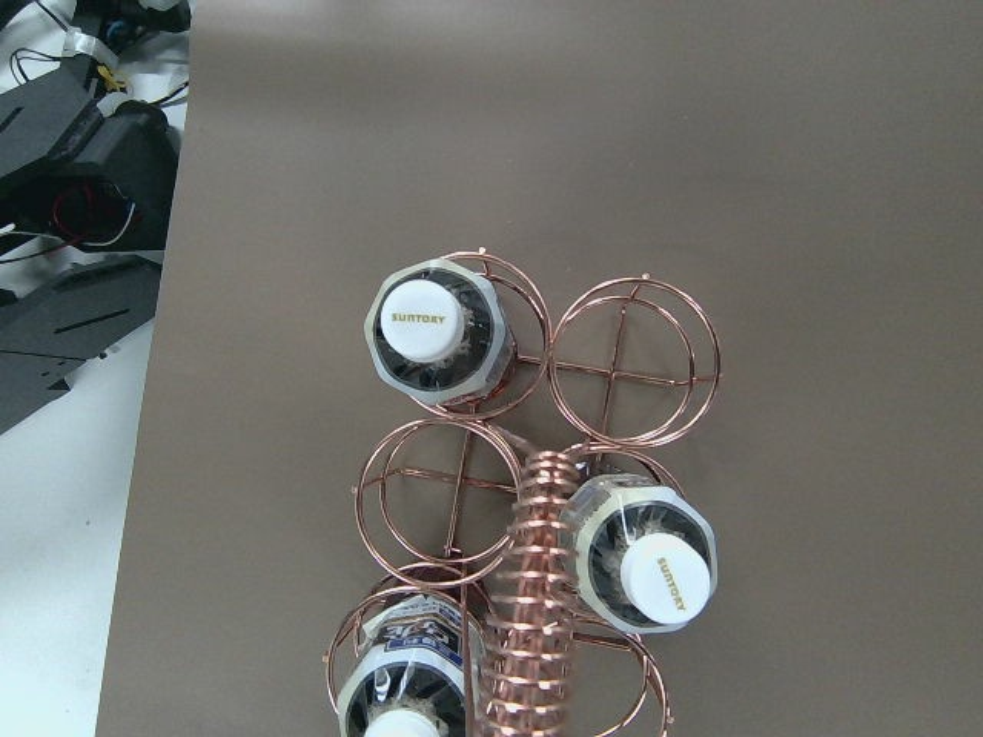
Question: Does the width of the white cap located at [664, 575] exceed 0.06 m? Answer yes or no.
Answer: no

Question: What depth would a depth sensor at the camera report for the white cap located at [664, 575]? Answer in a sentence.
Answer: I'd say 0.265 m.

